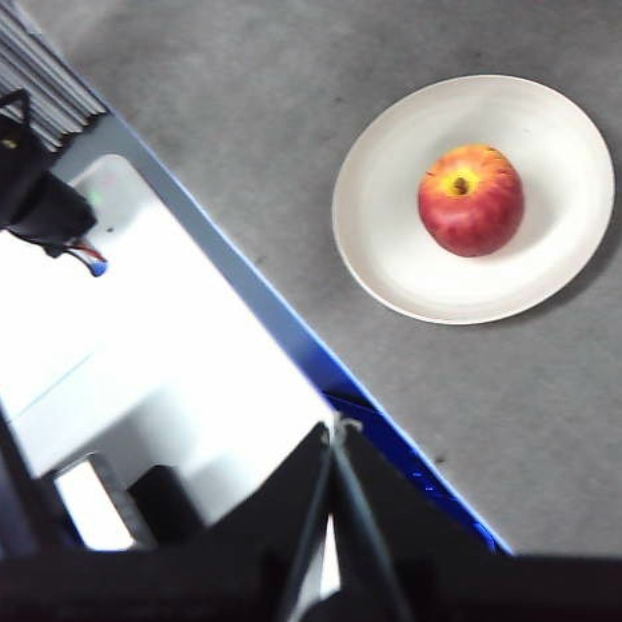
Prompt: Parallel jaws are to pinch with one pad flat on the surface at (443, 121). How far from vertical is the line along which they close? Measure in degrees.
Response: 21 deg

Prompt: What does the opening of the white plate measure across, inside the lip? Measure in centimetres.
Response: 18.6 cm

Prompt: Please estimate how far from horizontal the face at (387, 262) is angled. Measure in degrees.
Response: 14 deg

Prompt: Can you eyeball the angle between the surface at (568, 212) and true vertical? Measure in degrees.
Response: 69 deg

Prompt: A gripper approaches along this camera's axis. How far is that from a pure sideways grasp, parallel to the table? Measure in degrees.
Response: 63 deg

